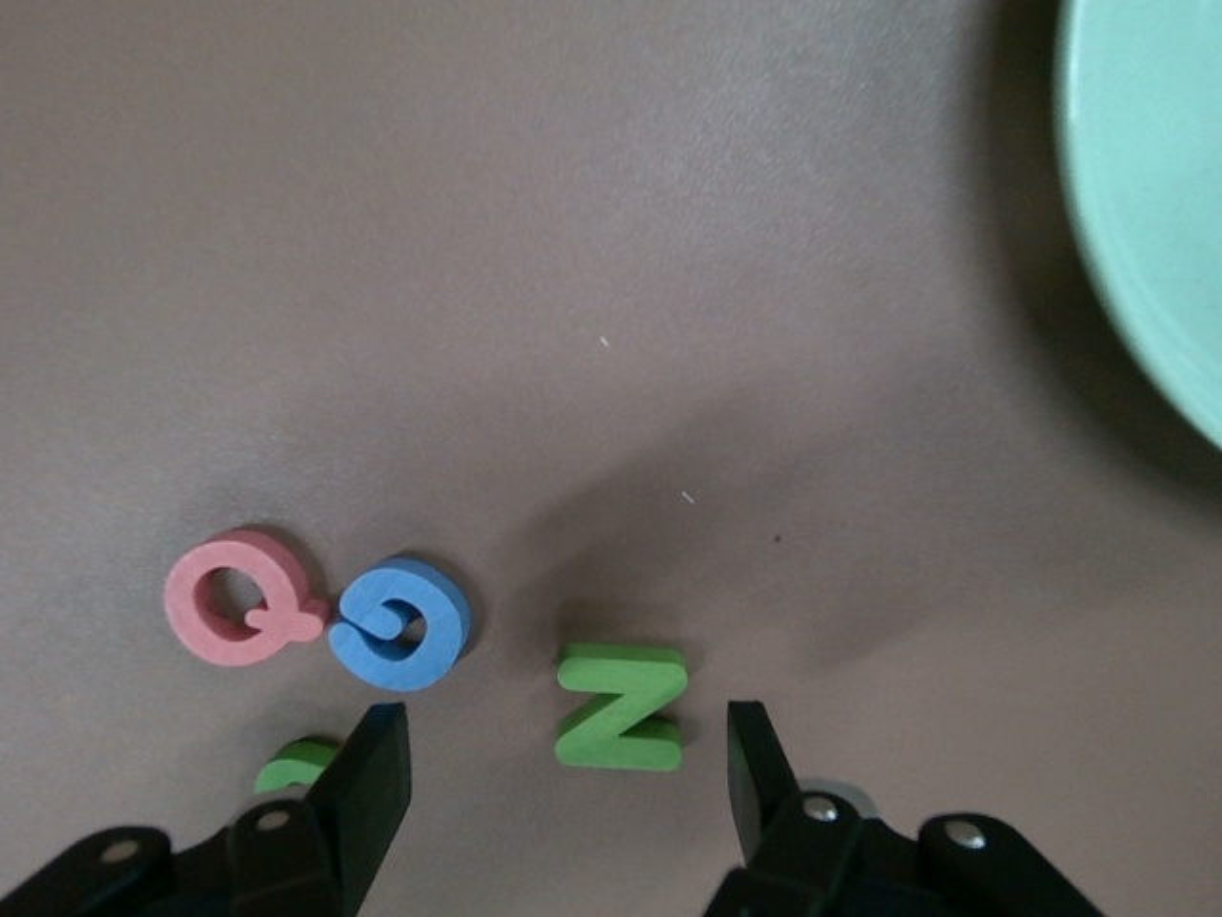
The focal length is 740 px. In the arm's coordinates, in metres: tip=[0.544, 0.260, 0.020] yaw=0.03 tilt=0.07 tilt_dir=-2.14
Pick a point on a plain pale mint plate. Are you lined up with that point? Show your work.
Plain pale mint plate: pixel (1138, 62)
Where the gripper would land: (574, 689)
Offset right in the image ≈ 0.122 m
Offset up in the image ≈ 0.142 m
Image right, in the arm's axes = (cos(yaw), sin(yaw)) = (cos(0.03), sin(0.03)) = (1.000, 0.030)
Image up, in the arm's axes = (-sin(yaw), cos(yaw)) = (-0.030, 1.000)
Move = offset right × image right + offset up × image up = 0.122 × (1.000, 0.030) + 0.142 × (-0.030, 1.000) = (0.118, 0.146) m
New position = tip + move = (0.544, 0.260) + (0.118, 0.146) = (0.662, 0.406) m
Distance to move = √(0.118² + 0.146²) = 0.188 m
Lined up (within 0.02 m)? 0.188 ≥ 0.02, so no
